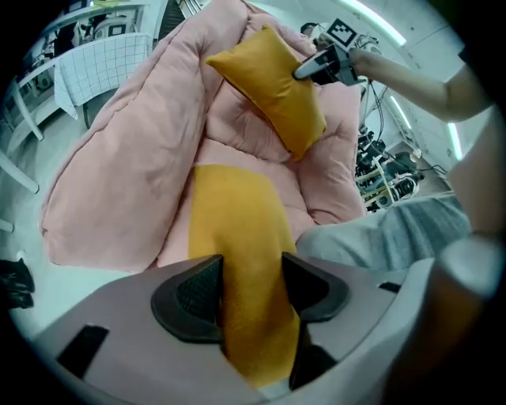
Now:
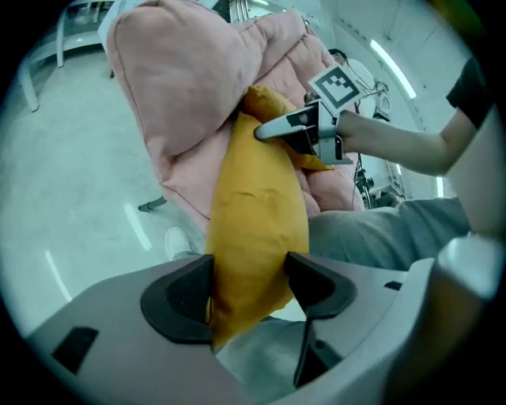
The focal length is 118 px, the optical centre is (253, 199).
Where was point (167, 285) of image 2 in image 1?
on the gripper
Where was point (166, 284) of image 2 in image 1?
on the gripper
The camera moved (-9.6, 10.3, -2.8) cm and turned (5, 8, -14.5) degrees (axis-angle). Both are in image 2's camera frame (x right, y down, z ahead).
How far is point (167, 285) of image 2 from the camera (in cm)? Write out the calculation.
Match in image 1: it moves with the camera, so can't triangulate
Depth ≈ 3.7 cm
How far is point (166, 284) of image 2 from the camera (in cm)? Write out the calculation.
Match in image 1: it moves with the camera, so can't triangulate
Depth ≈ 3.8 cm
